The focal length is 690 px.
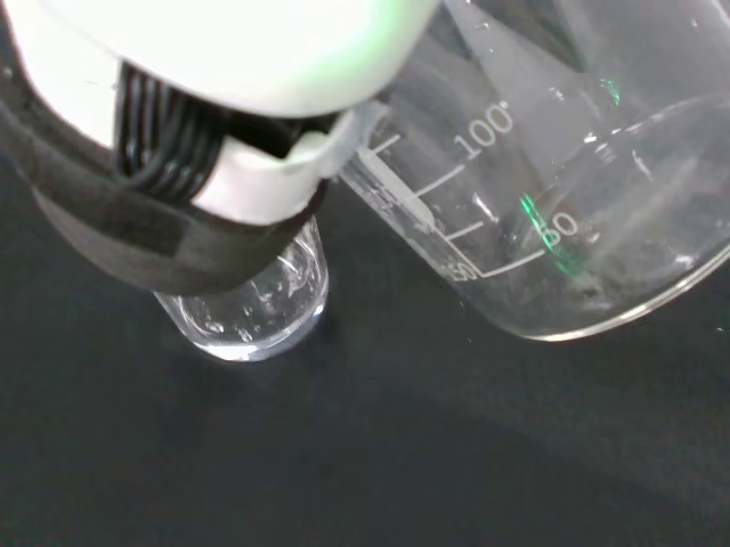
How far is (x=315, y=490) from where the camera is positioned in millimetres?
251

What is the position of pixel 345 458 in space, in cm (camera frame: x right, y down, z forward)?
(-0.9, 6.8, 25.6)

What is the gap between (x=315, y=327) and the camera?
0.929 feet

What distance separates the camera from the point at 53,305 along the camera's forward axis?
29.6 centimetres

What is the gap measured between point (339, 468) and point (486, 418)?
57mm

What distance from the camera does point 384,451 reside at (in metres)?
0.256

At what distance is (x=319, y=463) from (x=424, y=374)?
52 millimetres

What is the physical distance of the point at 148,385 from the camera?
276 millimetres

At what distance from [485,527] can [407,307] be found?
0.291ft

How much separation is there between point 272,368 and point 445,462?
0.250 ft

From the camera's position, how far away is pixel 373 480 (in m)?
0.251

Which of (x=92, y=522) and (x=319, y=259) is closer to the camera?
(x=92, y=522)

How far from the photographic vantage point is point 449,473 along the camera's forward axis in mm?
251

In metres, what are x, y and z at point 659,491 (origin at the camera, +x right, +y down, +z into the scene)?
(0.101, 0.075, 0.243)

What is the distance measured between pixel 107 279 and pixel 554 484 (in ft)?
0.651

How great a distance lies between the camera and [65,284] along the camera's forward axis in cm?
30.1

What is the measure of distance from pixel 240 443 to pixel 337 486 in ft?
0.132

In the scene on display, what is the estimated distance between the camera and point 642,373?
10.42 inches

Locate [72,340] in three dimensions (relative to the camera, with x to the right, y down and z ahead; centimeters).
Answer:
(-12.1, 2.7, 28.8)
